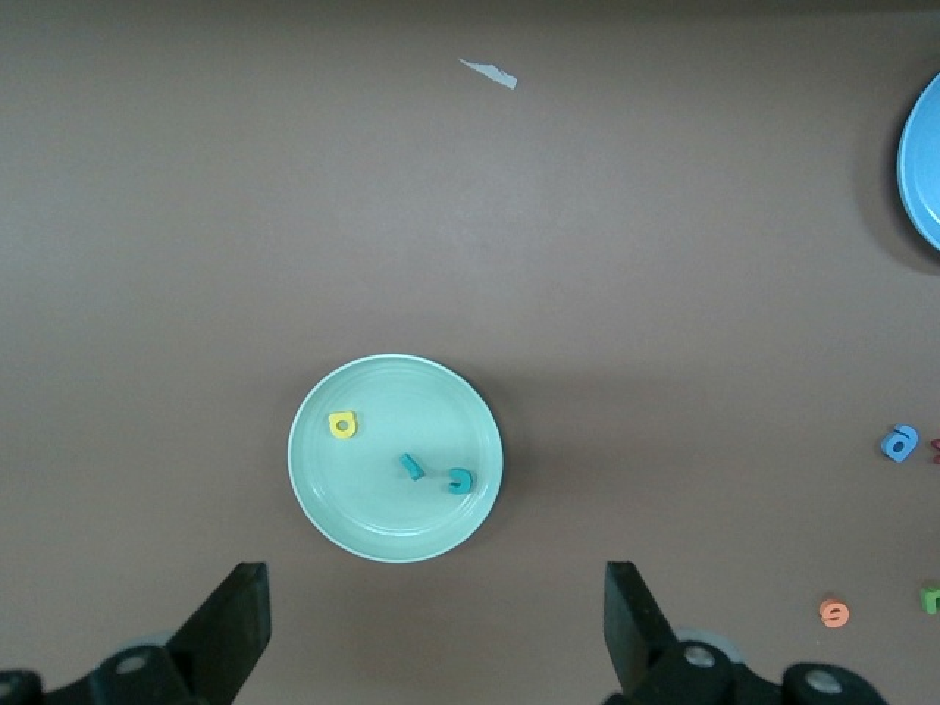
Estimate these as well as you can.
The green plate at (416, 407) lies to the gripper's left.
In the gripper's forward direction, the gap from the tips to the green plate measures thirty-seven centimetres.
